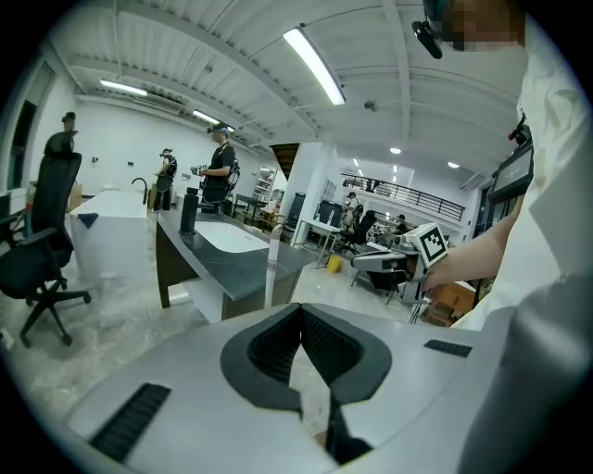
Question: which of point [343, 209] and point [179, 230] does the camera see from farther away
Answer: That would be point [343, 209].

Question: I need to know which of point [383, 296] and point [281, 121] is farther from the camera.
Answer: Point [281, 121], it's more distant.

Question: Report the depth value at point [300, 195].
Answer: 3.39 m or so.

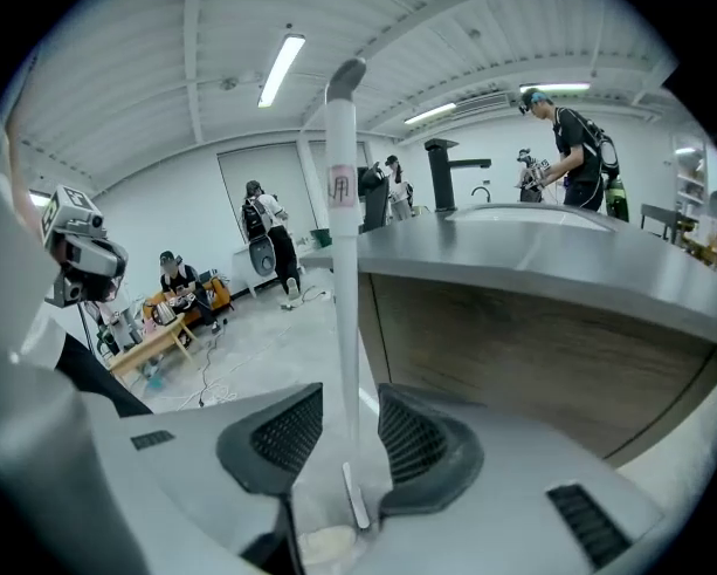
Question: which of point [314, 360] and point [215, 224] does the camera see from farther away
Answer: That would be point [215, 224].

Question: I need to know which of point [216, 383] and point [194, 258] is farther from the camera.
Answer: Point [194, 258], it's more distant.

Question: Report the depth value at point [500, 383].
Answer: 0.14 m or so.

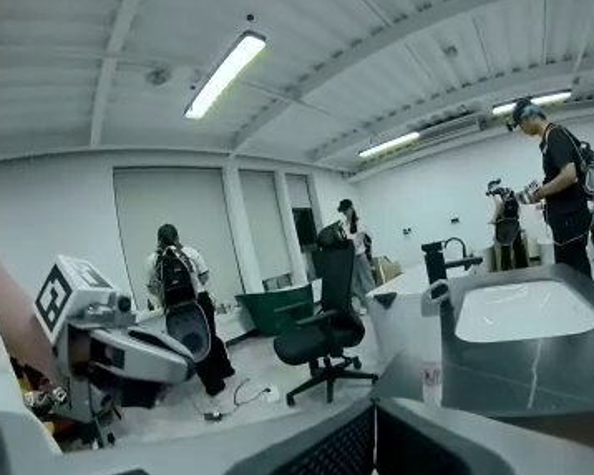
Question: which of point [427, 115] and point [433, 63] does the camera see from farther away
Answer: That would be point [427, 115].

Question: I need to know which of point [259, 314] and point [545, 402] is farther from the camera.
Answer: Point [259, 314], it's more distant.

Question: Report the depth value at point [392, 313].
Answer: 1.62 m or so.

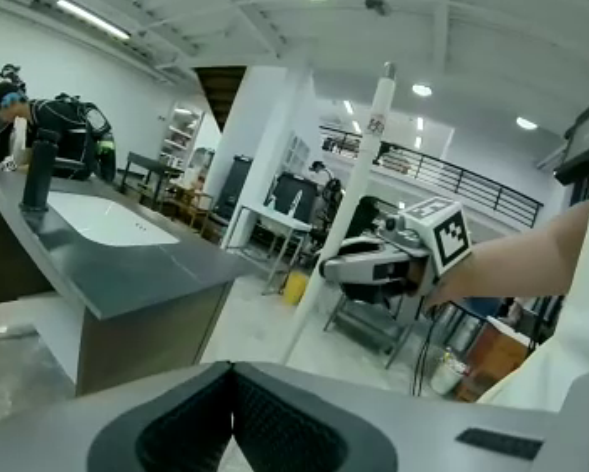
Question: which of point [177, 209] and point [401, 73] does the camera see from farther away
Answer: That would be point [177, 209].

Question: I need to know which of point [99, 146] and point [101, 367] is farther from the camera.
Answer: Point [99, 146], it's more distant.

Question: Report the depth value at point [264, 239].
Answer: 3.19 m or so.

